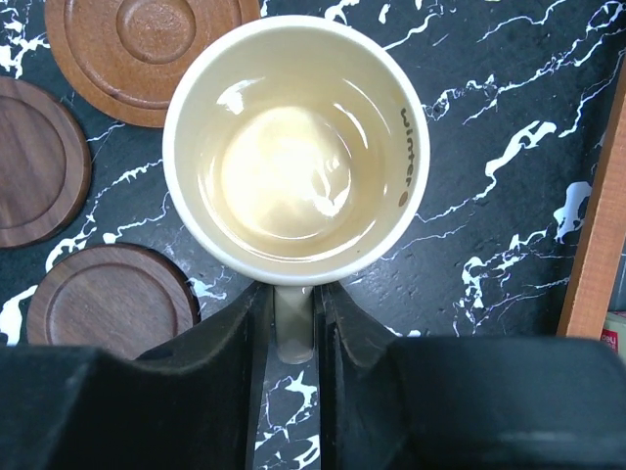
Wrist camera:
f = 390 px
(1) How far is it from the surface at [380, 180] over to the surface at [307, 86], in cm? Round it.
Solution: 5 centimeters
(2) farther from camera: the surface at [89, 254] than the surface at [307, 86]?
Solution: yes
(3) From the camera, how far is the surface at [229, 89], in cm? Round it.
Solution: 14 centimeters
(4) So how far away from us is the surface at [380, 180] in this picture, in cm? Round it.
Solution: 15 centimeters
